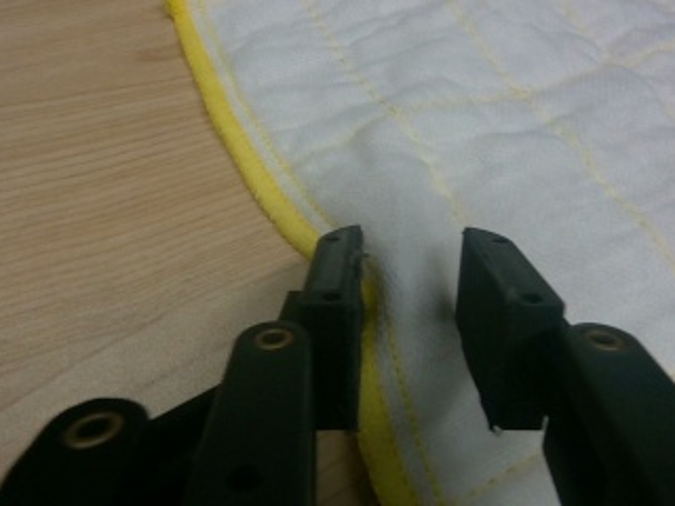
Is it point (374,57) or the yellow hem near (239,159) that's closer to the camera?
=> The yellow hem near (239,159).
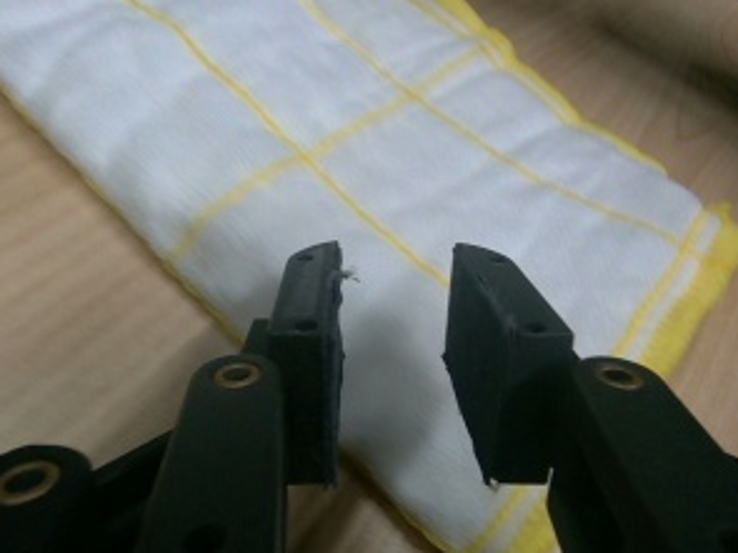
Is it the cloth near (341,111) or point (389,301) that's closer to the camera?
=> Point (389,301).
